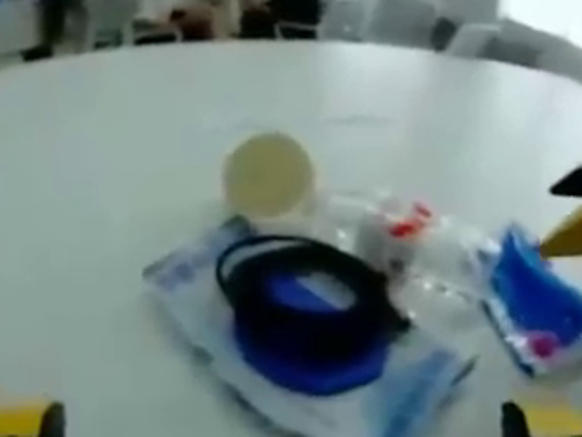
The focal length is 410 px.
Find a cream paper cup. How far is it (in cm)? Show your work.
Location: (270, 177)
Edges: (222, 185), (312, 166)
Size in the image = √((312 - 222)² + (185 - 166)²) = 92 px
Real size ≈ 7.3 cm
Distance from the camera = focal length · real size / size in the image = 410 · 7.3 / 92 = 32.5 cm
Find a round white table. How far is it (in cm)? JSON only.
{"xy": [35, 246], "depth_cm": 31.0}
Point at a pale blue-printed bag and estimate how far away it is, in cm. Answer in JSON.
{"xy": [313, 370], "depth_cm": 22.9}
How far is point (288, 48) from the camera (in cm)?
97.6
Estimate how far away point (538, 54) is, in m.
2.02
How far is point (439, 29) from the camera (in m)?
2.24
